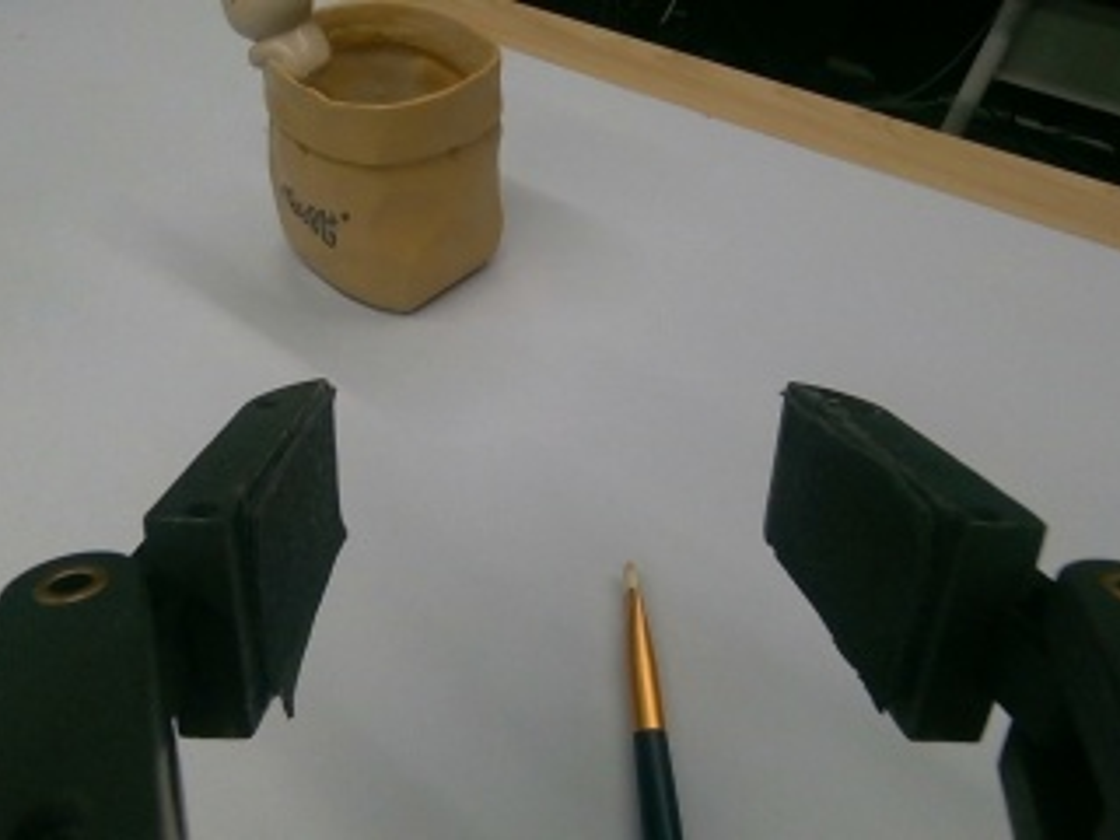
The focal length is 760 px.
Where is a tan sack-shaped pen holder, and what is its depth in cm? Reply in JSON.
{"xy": [386, 127], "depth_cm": 21.4}
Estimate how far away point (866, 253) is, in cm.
29.1
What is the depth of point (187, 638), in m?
0.074
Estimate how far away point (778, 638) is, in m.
0.189
